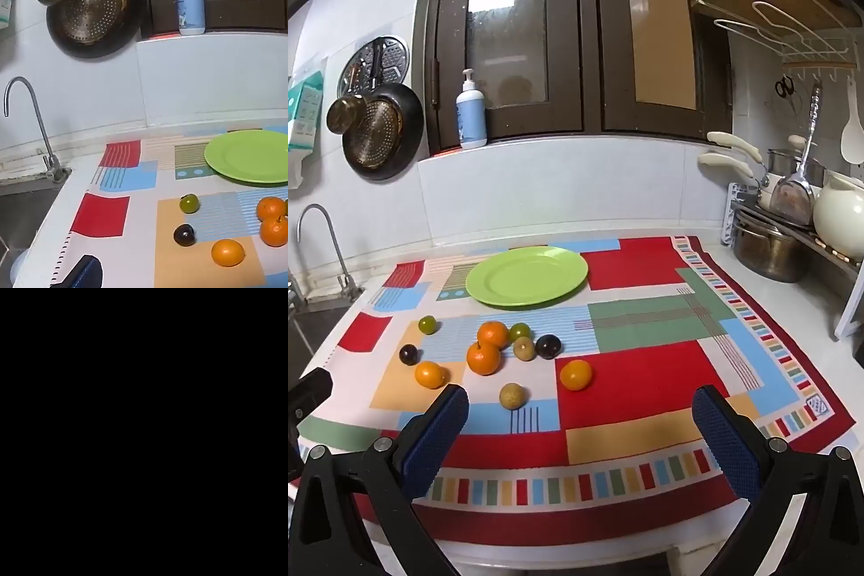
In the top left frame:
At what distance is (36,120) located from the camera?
617mm

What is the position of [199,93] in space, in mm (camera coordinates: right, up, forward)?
(121, 116, 547)

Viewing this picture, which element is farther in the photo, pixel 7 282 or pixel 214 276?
pixel 7 282

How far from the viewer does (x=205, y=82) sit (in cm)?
53.4

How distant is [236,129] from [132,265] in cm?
40.3

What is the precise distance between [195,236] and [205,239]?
0.015 m

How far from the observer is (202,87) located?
0.540 meters

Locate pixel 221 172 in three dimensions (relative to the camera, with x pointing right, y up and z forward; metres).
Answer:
(0.128, -0.047, 0.395)

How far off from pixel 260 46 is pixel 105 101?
1.219 ft

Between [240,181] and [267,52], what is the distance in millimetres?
310

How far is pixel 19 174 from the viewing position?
623mm

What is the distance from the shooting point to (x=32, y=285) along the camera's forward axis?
0.272 meters

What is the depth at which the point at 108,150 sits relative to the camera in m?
0.575

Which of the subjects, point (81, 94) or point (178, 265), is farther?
point (81, 94)

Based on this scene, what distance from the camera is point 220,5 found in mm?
514

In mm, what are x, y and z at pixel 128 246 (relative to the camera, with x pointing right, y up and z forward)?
(-25, -134, 310)

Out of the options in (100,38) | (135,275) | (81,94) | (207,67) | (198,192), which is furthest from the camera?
(81,94)

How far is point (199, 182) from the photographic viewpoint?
0.415 m

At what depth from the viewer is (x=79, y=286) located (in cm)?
8.4

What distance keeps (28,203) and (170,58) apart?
474mm

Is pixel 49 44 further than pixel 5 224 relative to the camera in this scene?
No

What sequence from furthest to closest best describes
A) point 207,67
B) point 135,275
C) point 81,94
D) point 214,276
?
point 81,94
point 207,67
point 135,275
point 214,276

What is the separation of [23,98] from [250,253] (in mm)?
616
